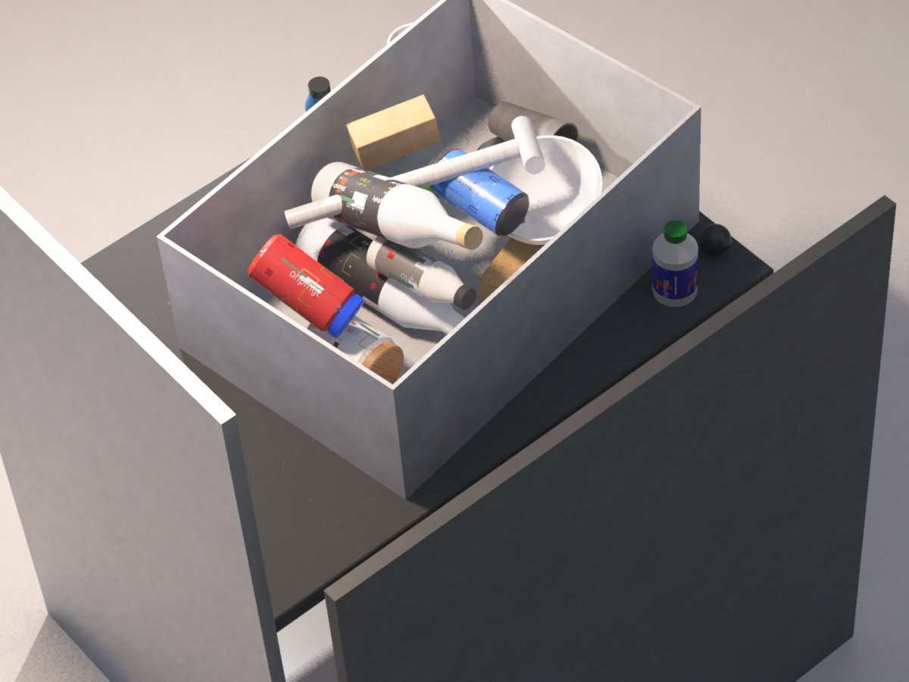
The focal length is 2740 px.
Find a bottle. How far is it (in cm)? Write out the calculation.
Pixel: (420, 273)
Opposite edges: (413, 290), (431, 256)
Apparent size = √((431 - 413)² + (290 - 256)²) = 38 px
True size ≈ 4.9 cm
Depth = focal length × true size / apparent size = 2740 × 4.9 / 38 = 353.3 cm
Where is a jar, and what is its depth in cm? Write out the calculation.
Pixel: (305, 286)
Opposite edges: (259, 251), (351, 320)
Apparent size = √((351 - 259)² + (320 - 251)²) = 115 px
True size ≈ 14.4 cm
Depth = focal length × true size / apparent size = 2740 × 14.4 / 115 = 343.1 cm
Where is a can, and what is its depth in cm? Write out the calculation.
Pixel: (485, 198)
Opposite edges: (456, 176), (521, 221)
Apparent size = √((521 - 456)² + (221 - 176)²) = 79 px
True size ≈ 10.2 cm
Depth = focal length × true size / apparent size = 2740 × 10.2 / 79 = 353.8 cm
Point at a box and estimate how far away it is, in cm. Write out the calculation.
Pixel: (394, 132)
Opposite edges: (353, 148), (434, 117)
Apparent size = √((434 - 353)² + (148 - 117)²) = 87 px
True size ≈ 11.4 cm
Depth = focal length × true size / apparent size = 2740 × 11.4 / 87 = 359.0 cm
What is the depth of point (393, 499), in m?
3.446
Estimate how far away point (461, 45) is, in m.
3.796
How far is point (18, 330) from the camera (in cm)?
345.5
